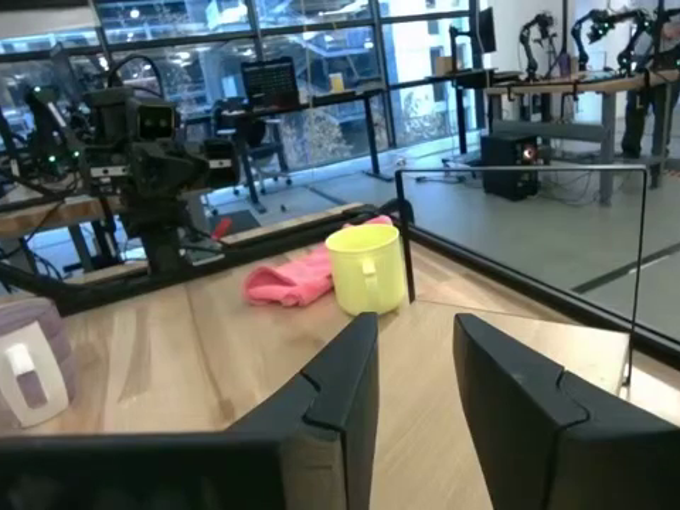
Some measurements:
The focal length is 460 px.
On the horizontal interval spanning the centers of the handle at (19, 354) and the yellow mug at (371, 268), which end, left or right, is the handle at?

left

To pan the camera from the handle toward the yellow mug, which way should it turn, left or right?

right

